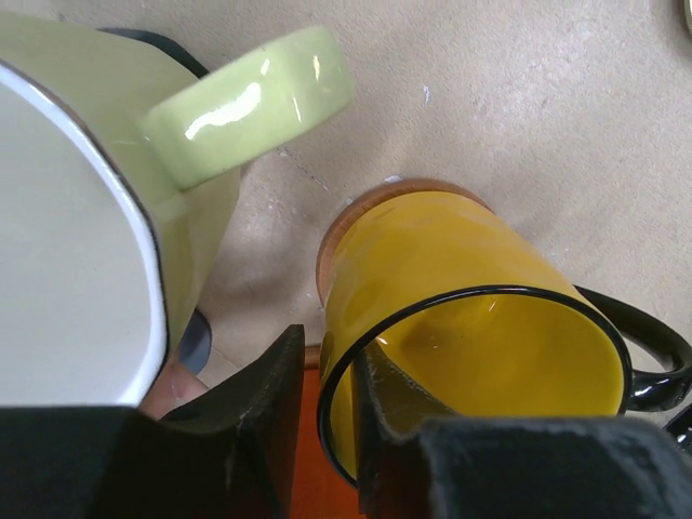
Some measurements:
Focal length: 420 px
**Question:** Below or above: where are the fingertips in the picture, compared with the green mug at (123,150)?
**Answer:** below

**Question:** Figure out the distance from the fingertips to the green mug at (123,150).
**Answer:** about 0.098 m

